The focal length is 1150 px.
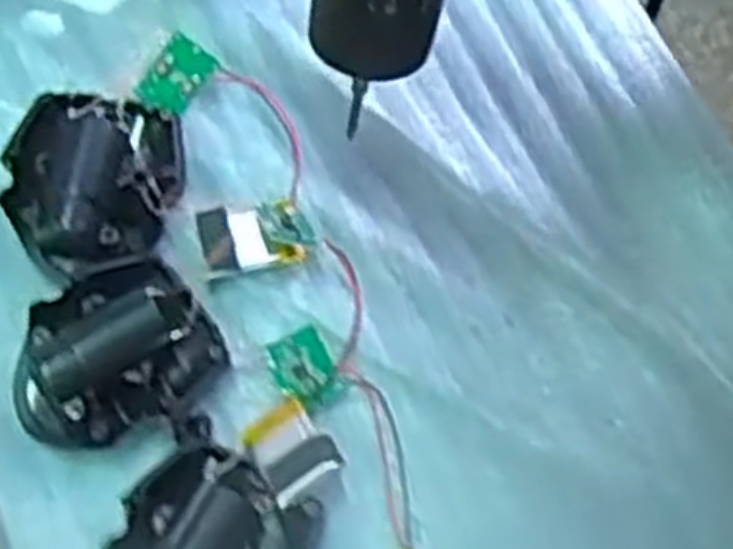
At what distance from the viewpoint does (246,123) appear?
37.7cm

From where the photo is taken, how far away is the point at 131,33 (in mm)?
390

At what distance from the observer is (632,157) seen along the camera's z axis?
0.375 meters

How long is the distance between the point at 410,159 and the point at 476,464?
0.333 ft

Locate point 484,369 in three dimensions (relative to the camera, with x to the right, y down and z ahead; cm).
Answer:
(3.5, 2.8, 34.5)

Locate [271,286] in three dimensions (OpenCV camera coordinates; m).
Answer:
(-0.029, 0.004, 0.355)

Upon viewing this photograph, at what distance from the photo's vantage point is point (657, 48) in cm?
39.1

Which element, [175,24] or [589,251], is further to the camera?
[175,24]

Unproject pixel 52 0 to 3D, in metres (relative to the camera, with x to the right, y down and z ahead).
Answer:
(-0.110, -0.096, 0.397)

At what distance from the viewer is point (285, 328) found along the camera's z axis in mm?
351

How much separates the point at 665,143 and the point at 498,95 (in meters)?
0.057

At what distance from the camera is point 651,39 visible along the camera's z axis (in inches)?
15.45

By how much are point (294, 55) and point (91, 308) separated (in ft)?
0.367

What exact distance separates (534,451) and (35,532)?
14.5 cm

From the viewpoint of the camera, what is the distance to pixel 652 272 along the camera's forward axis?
0.356 meters

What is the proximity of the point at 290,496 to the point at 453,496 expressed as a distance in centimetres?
5.0

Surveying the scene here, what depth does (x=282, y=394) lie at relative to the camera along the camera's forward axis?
13.41 inches

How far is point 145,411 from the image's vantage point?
33.5 centimetres

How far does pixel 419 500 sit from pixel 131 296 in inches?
4.07
